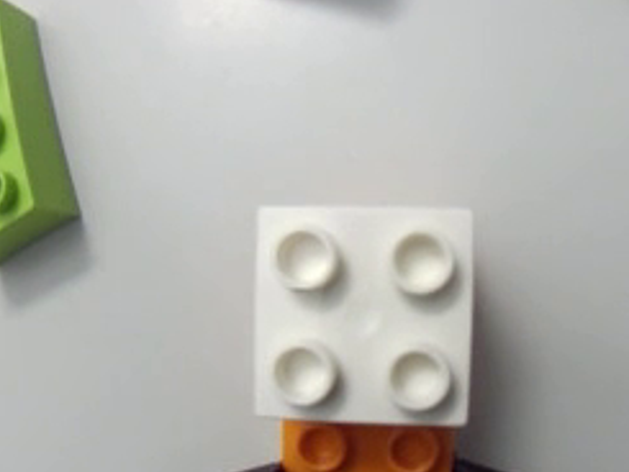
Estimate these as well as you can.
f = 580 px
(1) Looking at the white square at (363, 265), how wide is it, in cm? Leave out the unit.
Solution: 3.0
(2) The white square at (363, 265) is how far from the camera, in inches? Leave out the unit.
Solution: 3.2
